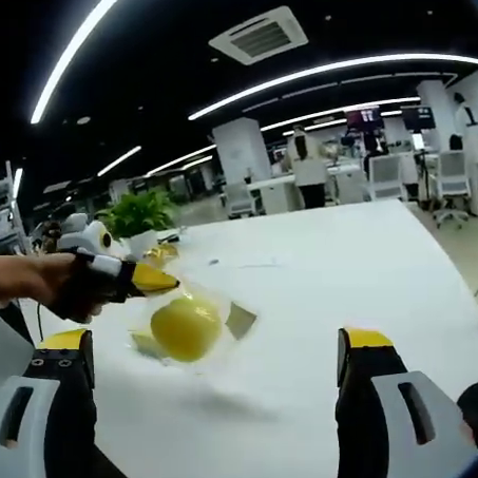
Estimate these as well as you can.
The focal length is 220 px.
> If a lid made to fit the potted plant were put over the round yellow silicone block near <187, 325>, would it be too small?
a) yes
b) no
b
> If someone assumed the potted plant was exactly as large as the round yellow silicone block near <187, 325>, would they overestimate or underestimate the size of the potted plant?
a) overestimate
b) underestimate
b
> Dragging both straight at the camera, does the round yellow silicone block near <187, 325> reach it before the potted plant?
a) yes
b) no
a
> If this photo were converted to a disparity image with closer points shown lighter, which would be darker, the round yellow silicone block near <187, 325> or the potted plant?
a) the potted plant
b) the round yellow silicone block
a
